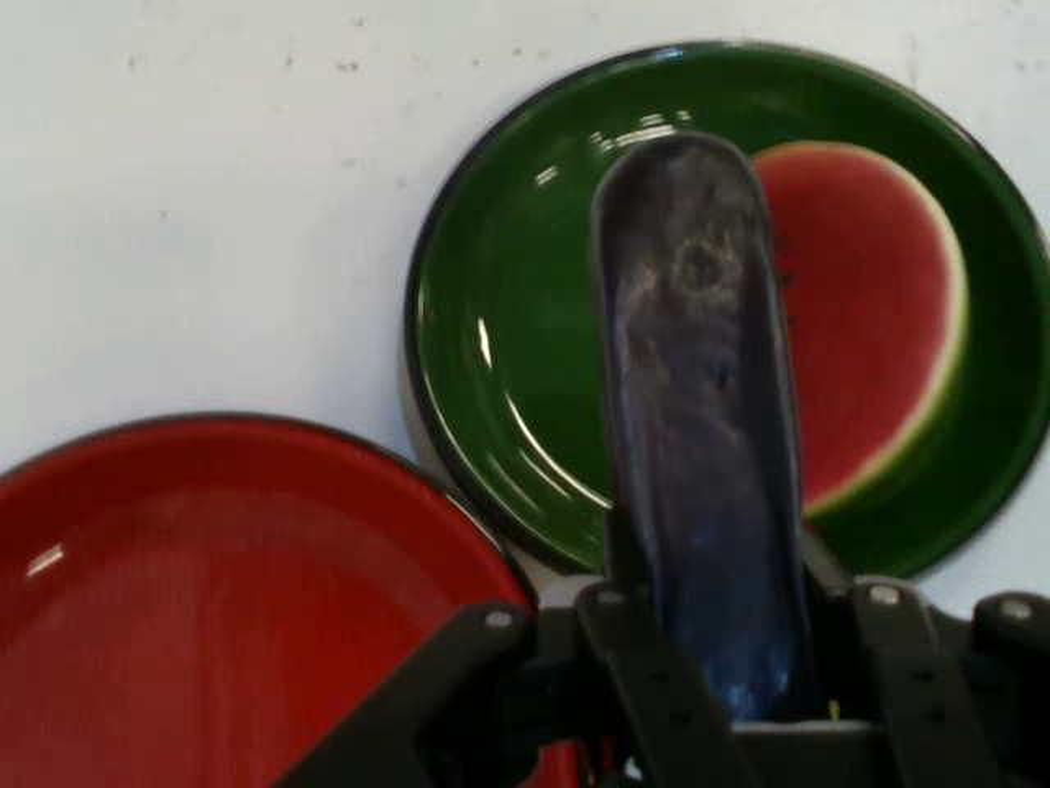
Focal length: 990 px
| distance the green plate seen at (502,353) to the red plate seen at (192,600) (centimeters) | 13.6 |
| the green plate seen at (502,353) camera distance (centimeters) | 36.3 |
